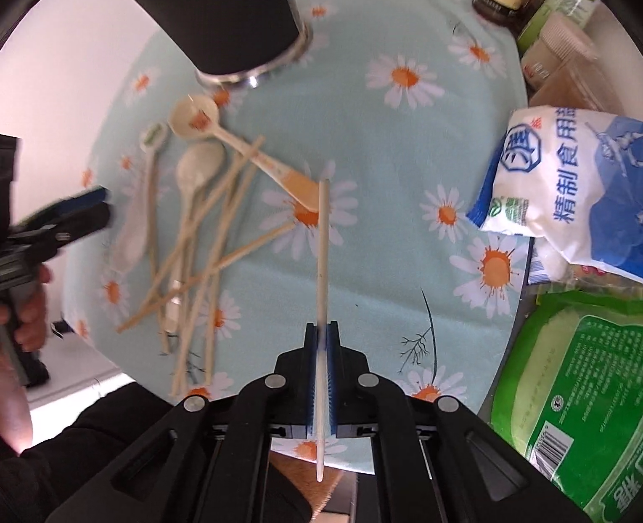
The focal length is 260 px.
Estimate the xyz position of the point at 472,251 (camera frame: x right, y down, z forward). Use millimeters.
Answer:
(101, -7, 153)

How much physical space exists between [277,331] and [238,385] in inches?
2.27

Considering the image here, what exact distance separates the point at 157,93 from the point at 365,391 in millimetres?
312

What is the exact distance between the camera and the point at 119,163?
7.62 inches

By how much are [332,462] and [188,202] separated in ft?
0.766

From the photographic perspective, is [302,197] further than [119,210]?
No

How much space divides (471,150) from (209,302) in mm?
222

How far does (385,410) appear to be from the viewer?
5.8 cm

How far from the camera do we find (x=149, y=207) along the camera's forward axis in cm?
18.4

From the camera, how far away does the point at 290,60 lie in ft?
0.553

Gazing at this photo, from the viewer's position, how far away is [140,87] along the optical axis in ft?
0.639

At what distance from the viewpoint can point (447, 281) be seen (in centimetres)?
15.5

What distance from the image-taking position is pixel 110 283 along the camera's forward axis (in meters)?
0.192

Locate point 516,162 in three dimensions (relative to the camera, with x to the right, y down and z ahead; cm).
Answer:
(12.8, -6.6, 12.5)

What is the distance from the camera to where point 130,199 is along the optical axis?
18.9 centimetres

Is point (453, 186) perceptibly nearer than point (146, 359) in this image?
Yes

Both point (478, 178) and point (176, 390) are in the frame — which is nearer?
point (478, 178)
